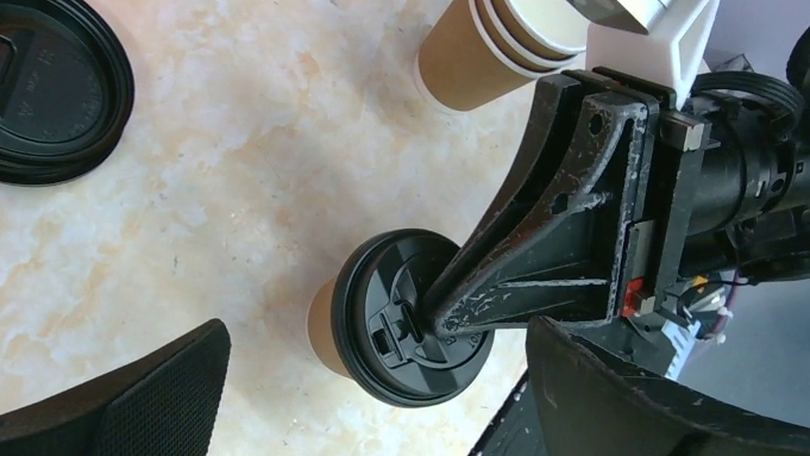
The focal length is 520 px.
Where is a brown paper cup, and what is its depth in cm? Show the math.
Position in the image: (464, 73)
Opposite edges: (439, 21), (491, 100)
Span in the image = sqrt((491 - 439)**2 + (100 - 21)**2) = 95 px
Physical span ~ 6.5 cm
Distance from the camera = focal length * physical span / span in the image = 520 * 6.5 / 95 = 35.6 cm
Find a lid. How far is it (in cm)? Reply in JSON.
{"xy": [10, 57], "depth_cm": 23.7}
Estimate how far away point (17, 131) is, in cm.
23.6
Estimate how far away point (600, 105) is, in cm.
18.8
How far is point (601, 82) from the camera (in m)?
0.208
